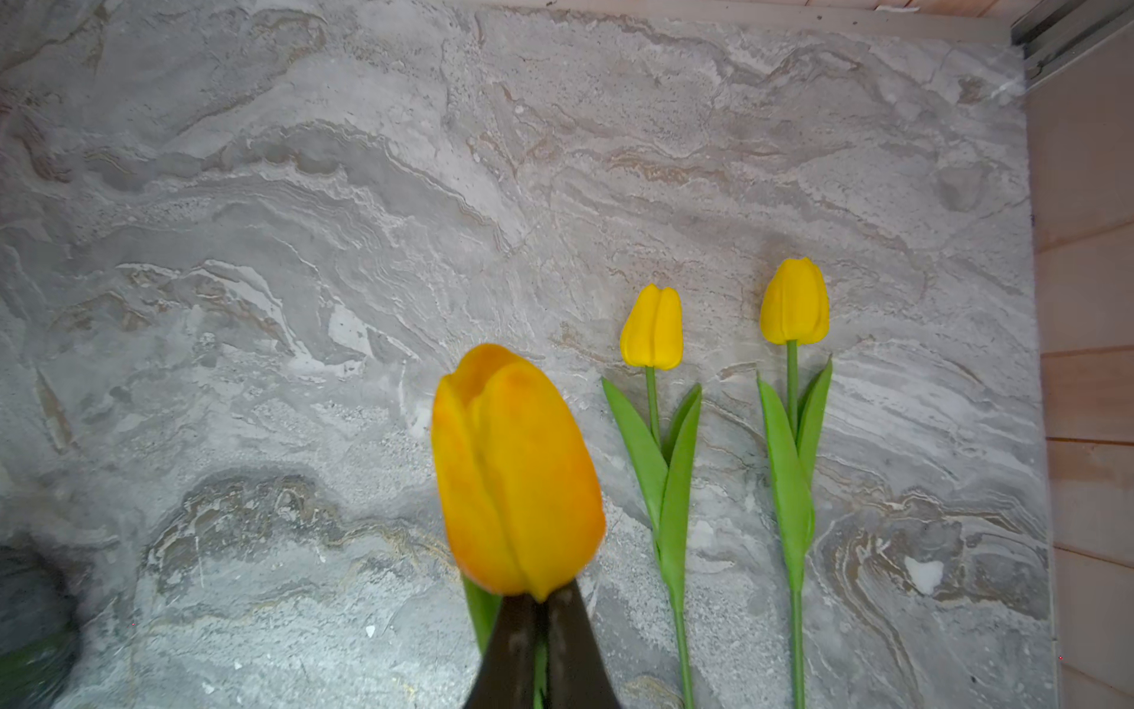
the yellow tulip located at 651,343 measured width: 0.030 m
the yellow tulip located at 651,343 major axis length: 0.042 m
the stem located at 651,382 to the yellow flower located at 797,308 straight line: 0.086 m
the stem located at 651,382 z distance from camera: 0.223 m
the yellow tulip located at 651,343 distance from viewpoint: 0.211 m
